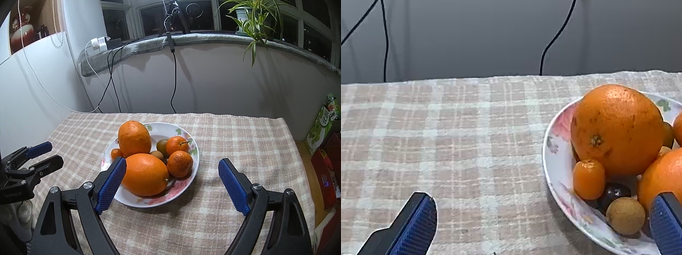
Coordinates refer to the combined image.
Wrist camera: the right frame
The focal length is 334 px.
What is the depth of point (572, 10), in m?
0.493
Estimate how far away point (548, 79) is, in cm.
37.5
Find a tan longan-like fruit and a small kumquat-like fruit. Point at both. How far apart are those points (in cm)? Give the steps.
Tan longan-like fruit: pixel (625, 214), depth ≈ 20.1 cm
Small kumquat-like fruit: pixel (590, 179), depth ≈ 22.1 cm
Offset across the image ≈ 2.9 cm
Depth offset = 22.1 - 20.1 = 2.0 cm
Total distance = sqrt(offset across the image^2 + depth offset^2) = sqrt(2.9^2 + 2.0^2) = 3.5 cm
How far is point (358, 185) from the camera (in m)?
0.233
